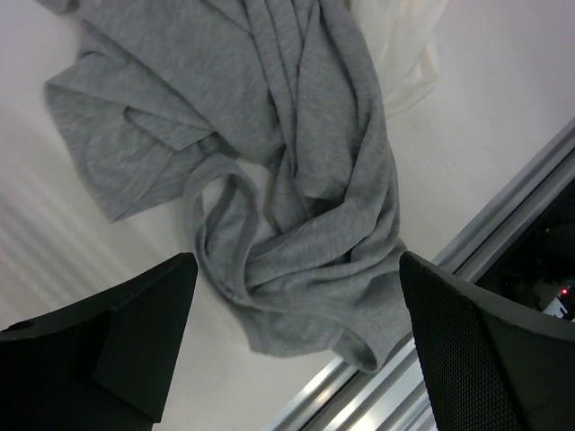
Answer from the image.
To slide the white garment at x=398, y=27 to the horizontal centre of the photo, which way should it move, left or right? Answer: left
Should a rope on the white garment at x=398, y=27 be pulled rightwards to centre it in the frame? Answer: no
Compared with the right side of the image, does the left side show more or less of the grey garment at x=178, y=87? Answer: more
